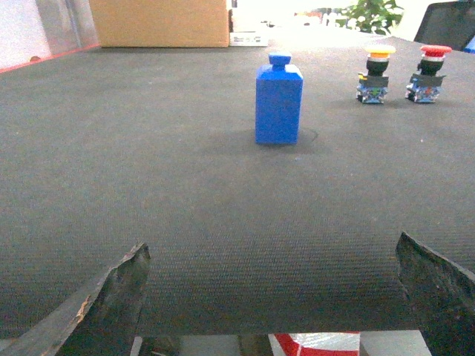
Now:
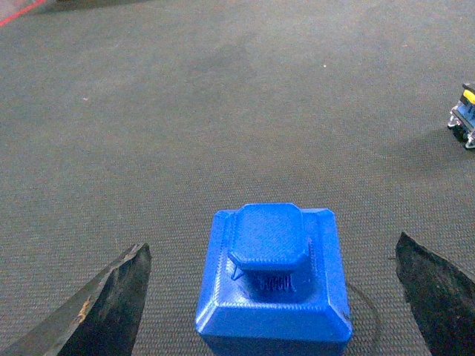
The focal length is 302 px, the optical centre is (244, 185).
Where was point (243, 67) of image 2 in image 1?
[248, 78]
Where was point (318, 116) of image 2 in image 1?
hidden
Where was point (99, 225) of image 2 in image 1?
[180, 114]
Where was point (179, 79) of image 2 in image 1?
[209, 80]
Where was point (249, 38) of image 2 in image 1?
[250, 70]
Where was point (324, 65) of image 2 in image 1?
hidden
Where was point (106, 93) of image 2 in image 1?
[163, 82]
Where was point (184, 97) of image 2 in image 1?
[215, 85]
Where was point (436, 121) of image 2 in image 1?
[352, 96]
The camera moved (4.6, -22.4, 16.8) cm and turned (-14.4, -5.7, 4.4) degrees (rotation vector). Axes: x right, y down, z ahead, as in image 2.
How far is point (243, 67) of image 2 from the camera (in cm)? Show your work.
Same point in image 1: (248, 78)
Lens distortion: small
Without the rotation = (248, 78) rotated by (14.4, 5.7, -4.4) degrees = (268, -20)
Parallax in y = -20 − 67 = -87 px
Pixels from centre = -20 − 185 = -205 px
Depth = (focal length × move down − pixels from centre × move ahead) ÷ parallax = (302 × (-22.4) − (-205) × 16.8) ÷ (-87) = (-6764.8 − (-3444)) ÷ (-87) = -3320.8 ÷ (-87) = 38.2 cm
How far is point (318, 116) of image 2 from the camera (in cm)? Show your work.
Same point in image 1: hidden, so can't triangulate
Depth by eye ≈ 27.7 cm
